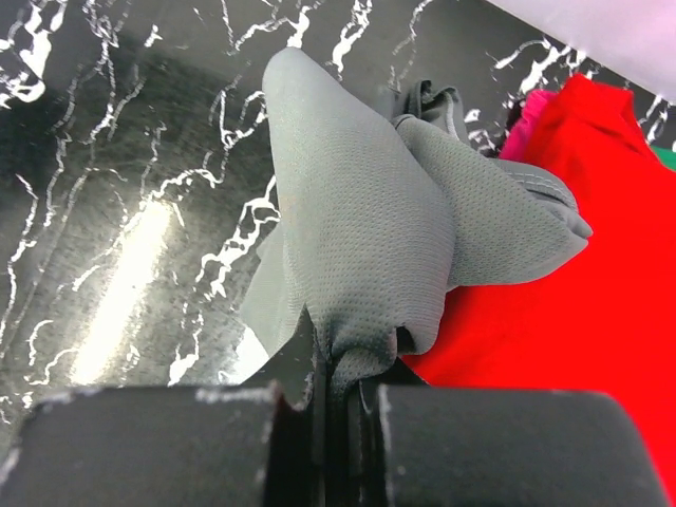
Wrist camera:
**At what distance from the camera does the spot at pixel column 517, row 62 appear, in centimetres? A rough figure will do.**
30 cm from the camera.

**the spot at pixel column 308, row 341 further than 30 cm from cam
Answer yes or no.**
no

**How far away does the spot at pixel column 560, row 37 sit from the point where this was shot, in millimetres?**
It's about 292 mm away.

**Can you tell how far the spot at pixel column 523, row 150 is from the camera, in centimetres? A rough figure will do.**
Approximately 28 cm.

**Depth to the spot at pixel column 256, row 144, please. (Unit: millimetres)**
Somewhere near 302 mm.

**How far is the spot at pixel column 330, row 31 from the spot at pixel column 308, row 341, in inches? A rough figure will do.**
Just about 10 in.

